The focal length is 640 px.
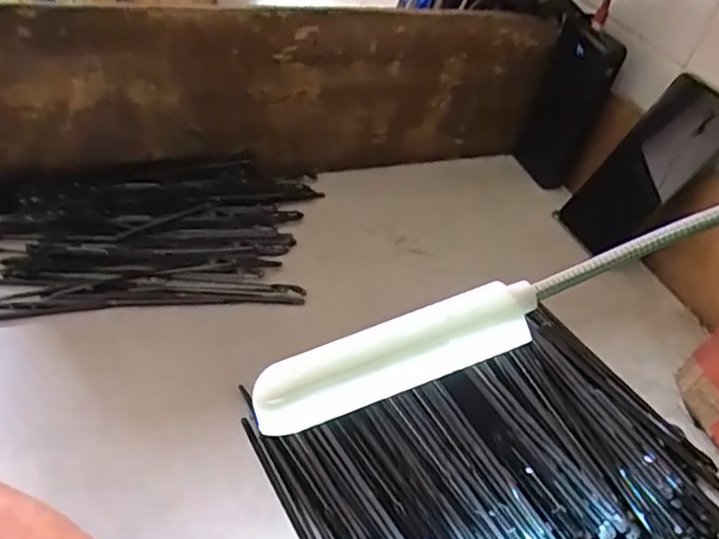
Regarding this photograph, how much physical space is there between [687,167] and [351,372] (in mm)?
475

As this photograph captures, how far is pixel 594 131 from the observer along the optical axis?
0.642m

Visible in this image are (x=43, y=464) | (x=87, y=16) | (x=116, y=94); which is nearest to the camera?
(x=43, y=464)

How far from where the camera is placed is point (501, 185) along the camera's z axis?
64.1 cm

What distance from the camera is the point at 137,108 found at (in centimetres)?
51.2

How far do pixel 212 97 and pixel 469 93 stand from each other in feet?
0.875

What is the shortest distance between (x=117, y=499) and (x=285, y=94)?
1.167 ft

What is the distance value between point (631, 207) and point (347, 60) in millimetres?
288

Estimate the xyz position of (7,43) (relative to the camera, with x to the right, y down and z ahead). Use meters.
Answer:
(-0.252, -0.161, 0.452)

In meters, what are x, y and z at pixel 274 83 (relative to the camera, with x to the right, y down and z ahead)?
(-0.072, -0.158, 0.547)

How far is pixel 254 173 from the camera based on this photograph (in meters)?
0.595

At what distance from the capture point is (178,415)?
40.5 cm

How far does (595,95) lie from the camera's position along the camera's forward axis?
0.617 meters

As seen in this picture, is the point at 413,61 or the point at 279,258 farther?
the point at 413,61

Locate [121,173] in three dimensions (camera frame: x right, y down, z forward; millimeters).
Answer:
(-194, -78, 518)

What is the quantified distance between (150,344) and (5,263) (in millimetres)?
122

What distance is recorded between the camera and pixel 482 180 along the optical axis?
644 mm

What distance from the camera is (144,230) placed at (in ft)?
1.650

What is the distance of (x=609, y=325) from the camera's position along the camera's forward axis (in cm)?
54.9

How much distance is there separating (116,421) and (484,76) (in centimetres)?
47.1

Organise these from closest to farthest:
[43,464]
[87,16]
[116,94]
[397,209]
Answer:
[43,464], [87,16], [116,94], [397,209]

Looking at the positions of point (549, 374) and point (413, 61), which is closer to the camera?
point (549, 374)
